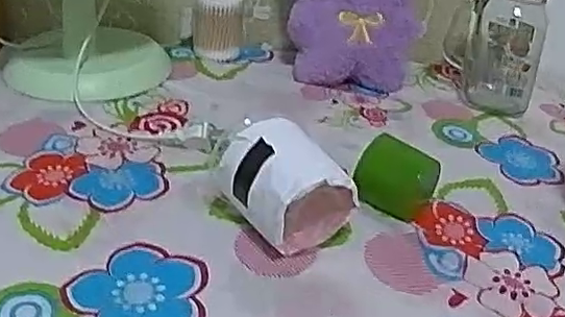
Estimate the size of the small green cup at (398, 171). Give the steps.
Real span: about 5.0 cm
Edges: (378, 209), (412, 146)
Apparent span = sqrt((412 - 378)^2 + (209 - 146)^2) = 72 px
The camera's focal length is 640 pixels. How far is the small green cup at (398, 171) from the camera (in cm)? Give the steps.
Distance = focal length * real span / apparent span = 640 * 5.0 / 72 = 44.4 cm
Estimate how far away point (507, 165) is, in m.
0.518
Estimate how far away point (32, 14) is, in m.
0.740
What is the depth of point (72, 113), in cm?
57.6
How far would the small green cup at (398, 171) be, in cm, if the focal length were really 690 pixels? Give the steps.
Distance = focal length * real span / apparent span = 690 * 5.0 / 72 = 47.9 cm
